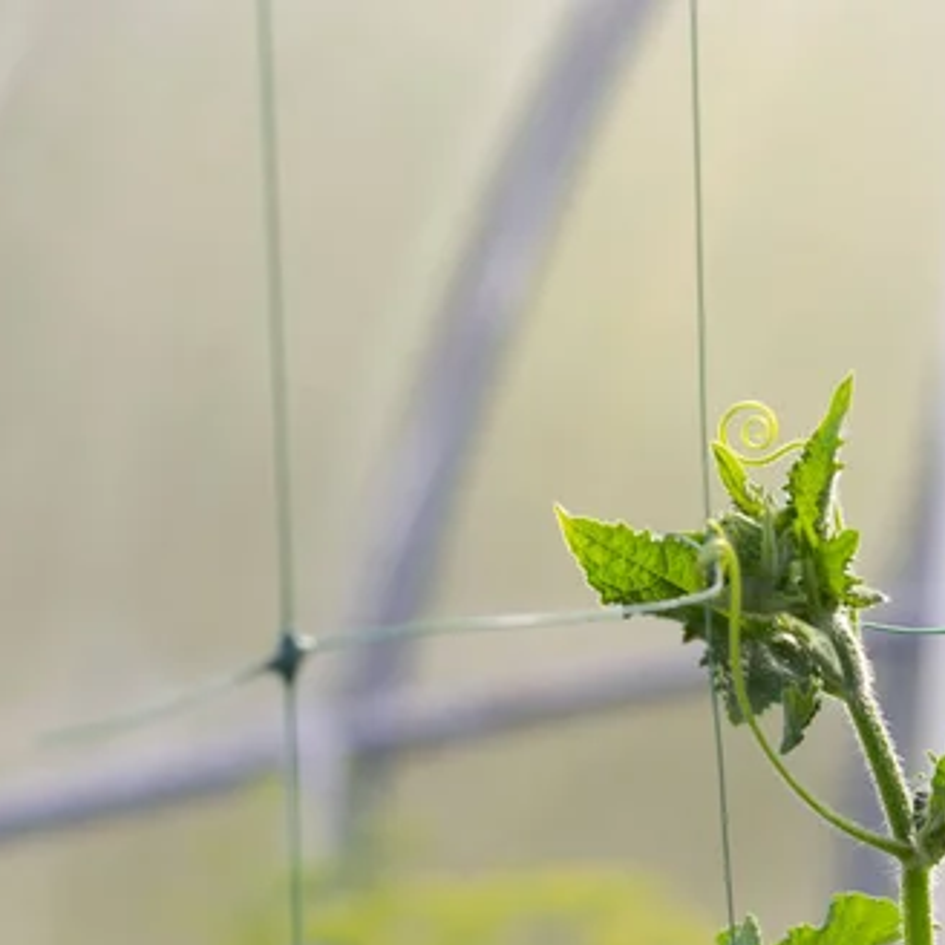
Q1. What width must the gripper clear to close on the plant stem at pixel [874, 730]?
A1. 0.6 centimeters

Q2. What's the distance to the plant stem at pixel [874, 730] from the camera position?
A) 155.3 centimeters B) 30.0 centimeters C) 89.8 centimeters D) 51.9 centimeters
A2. D

